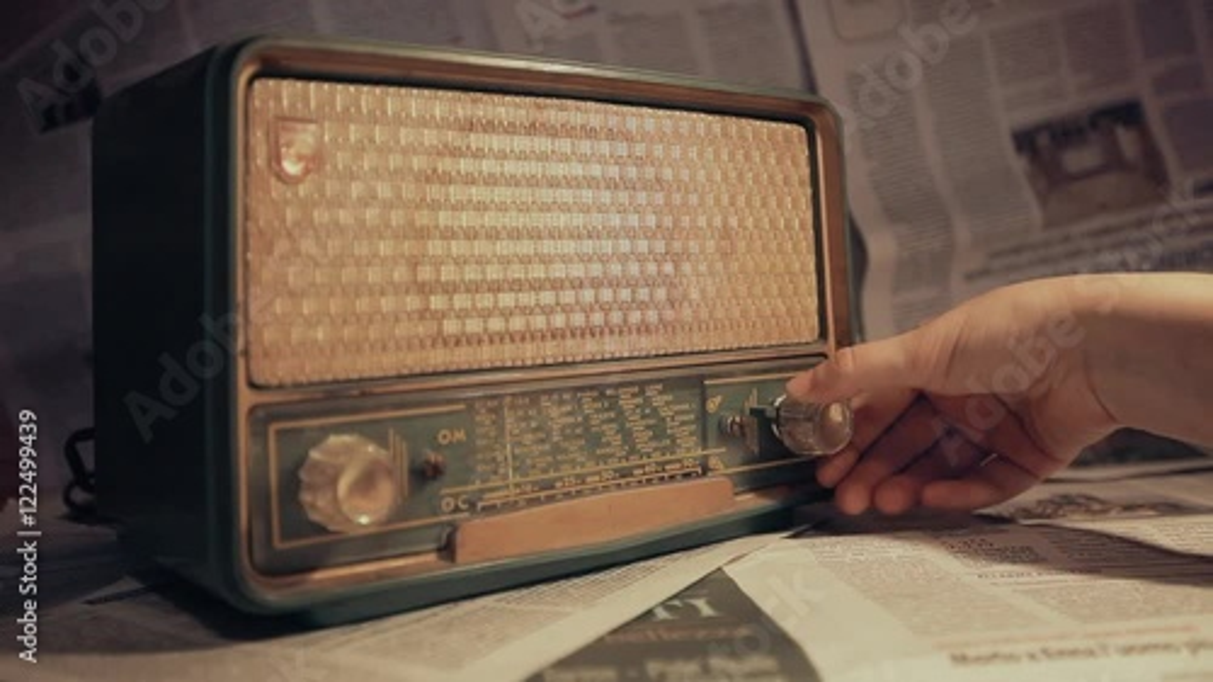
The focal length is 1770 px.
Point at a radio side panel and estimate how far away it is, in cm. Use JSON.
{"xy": [161, 319], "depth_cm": 72.4}
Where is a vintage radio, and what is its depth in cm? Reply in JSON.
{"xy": [450, 316], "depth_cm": 73.0}
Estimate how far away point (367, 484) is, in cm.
69.2
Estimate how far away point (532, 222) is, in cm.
75.7
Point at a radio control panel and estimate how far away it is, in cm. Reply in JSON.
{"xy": [513, 455], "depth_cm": 74.5}
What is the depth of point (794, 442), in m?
0.833
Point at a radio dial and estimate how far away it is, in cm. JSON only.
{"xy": [348, 484], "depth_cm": 68.7}
